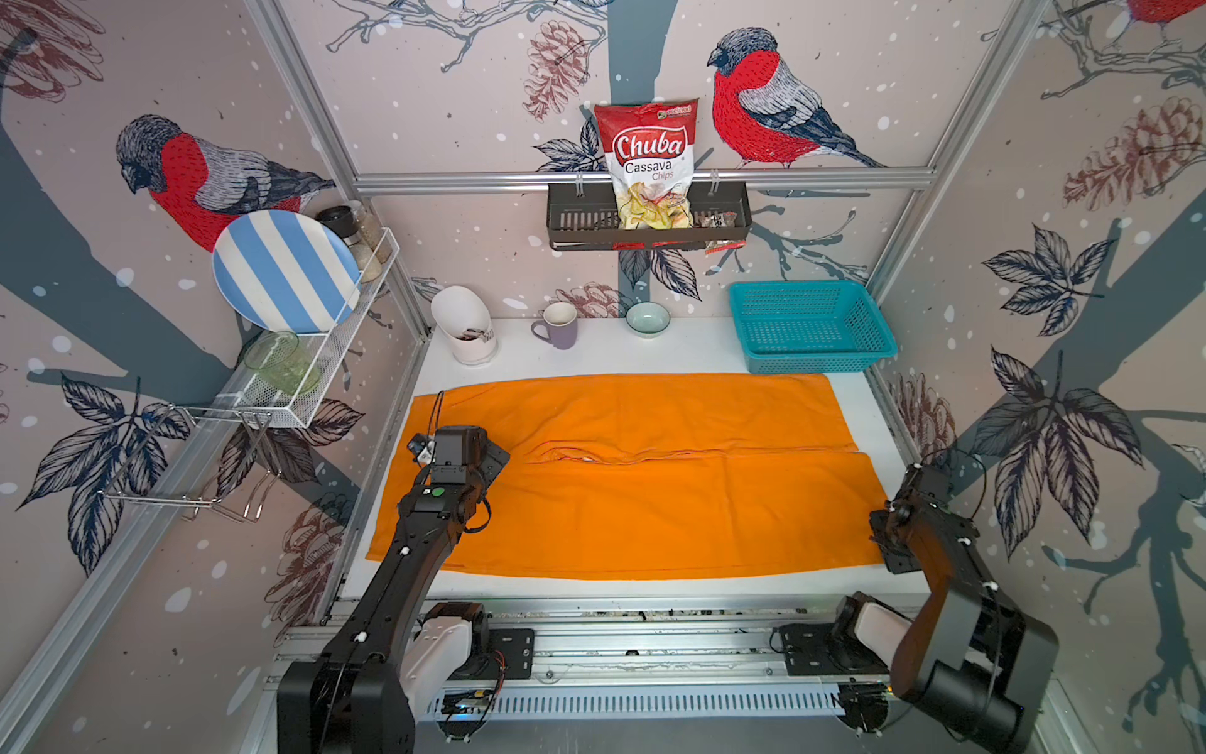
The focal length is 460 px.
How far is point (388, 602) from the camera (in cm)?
45.9
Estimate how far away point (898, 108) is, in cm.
87.5
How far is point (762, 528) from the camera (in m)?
0.884
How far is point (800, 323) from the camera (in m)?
1.236
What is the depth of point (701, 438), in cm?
101.0
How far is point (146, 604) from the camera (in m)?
0.583
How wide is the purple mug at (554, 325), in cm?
11.9
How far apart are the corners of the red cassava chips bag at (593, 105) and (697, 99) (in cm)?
18.3
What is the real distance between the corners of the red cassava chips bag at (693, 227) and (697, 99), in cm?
21.9
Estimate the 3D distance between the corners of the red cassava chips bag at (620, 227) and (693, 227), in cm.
14.4
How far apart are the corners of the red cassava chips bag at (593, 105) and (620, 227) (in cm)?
21.4
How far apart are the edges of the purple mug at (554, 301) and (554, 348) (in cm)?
12.0
